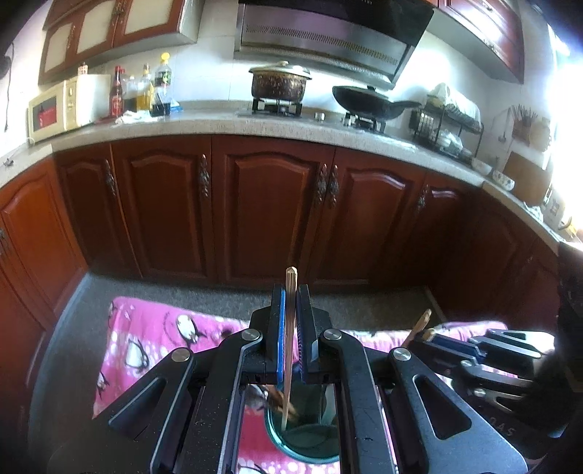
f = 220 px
| distance the surface at [415, 229] to the surface at [363, 131] | 49.3 cm. |
| the surface at [214, 173] camera distance | 69.6 cm. |
| nearer item, the surface at [159, 353] vs the surface at [363, 131] | The surface at [159, 353]. |
